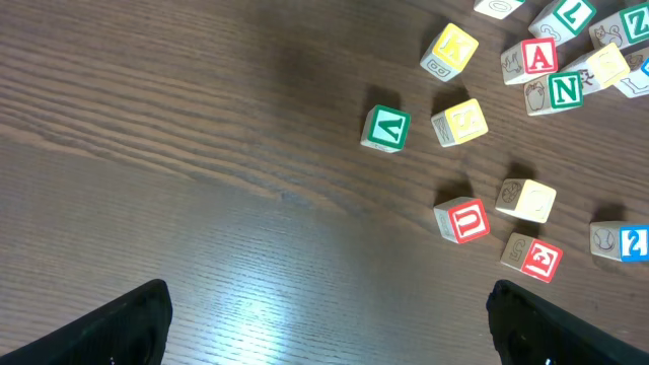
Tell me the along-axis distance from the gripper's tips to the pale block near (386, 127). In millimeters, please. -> about 185 millimeters
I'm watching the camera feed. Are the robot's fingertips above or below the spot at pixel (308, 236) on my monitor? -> below
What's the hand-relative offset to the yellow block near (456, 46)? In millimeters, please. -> 106 millimeters right, then 55 millimeters up, then 218 millimeters forward
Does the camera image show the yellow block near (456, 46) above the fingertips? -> yes
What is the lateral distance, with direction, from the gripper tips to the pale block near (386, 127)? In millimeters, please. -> 48 millimeters right
